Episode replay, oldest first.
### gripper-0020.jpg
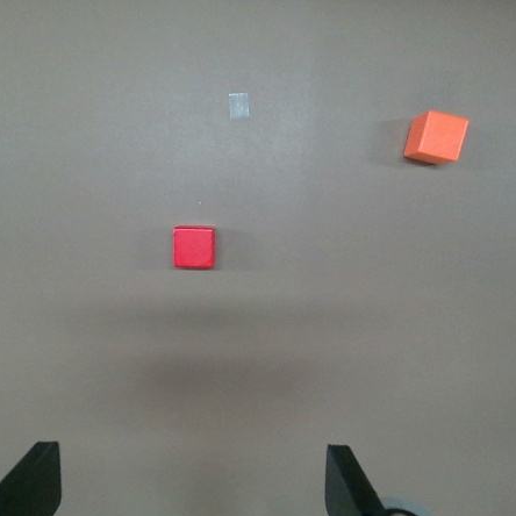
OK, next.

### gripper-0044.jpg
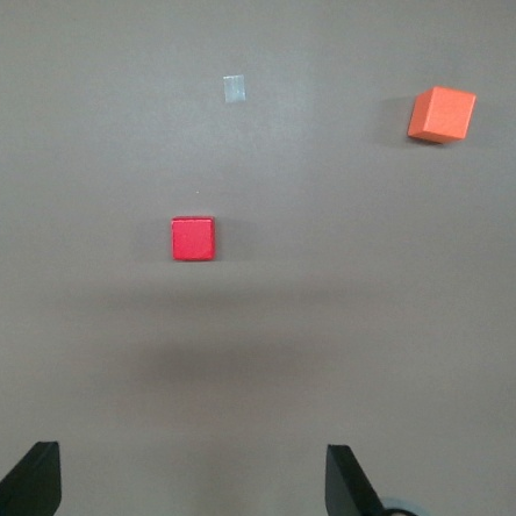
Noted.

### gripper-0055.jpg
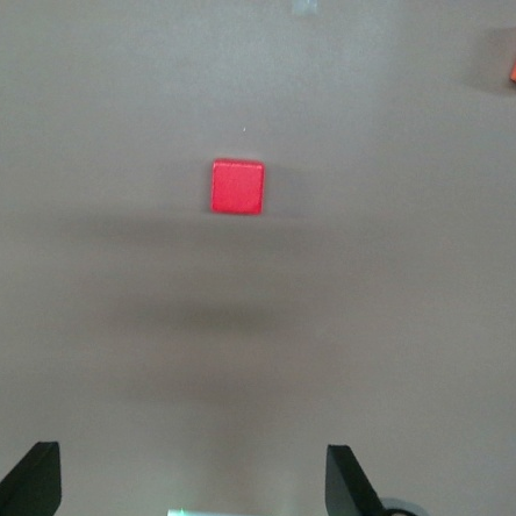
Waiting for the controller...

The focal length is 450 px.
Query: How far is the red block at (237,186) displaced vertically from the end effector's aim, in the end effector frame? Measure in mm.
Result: up 131
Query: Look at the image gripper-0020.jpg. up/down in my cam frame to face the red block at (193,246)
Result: up
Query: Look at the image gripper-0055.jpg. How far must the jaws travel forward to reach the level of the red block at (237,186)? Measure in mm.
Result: 279
